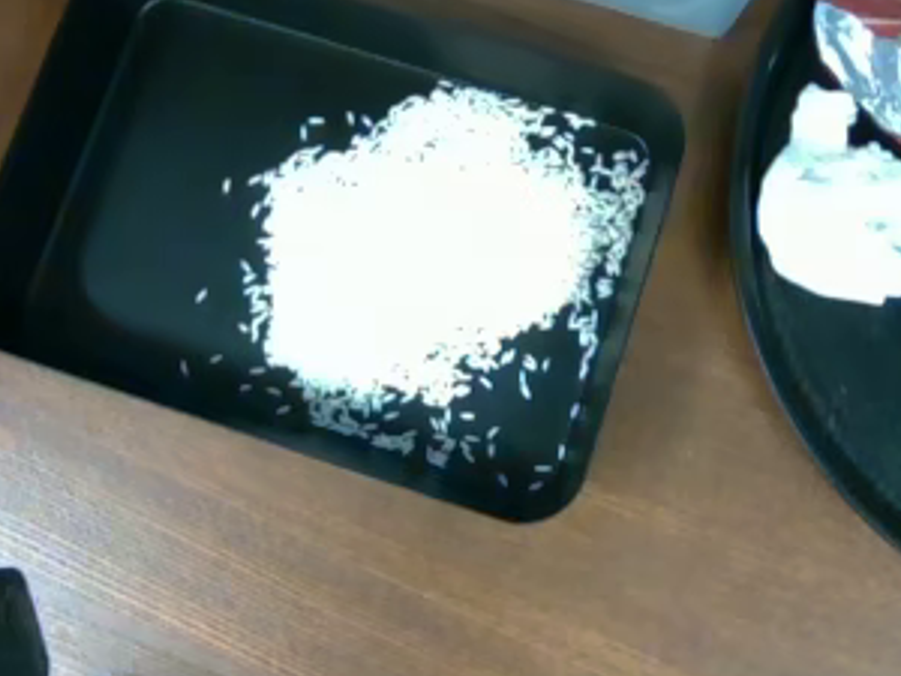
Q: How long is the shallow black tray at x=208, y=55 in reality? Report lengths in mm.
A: 273 millimetres
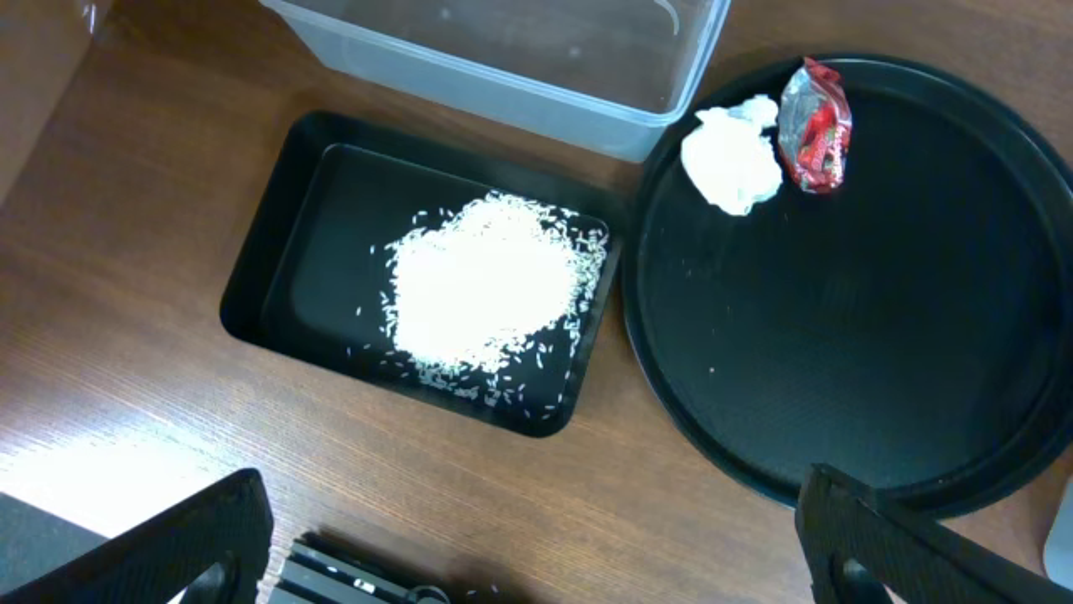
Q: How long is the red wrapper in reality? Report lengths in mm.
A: 106 millimetres
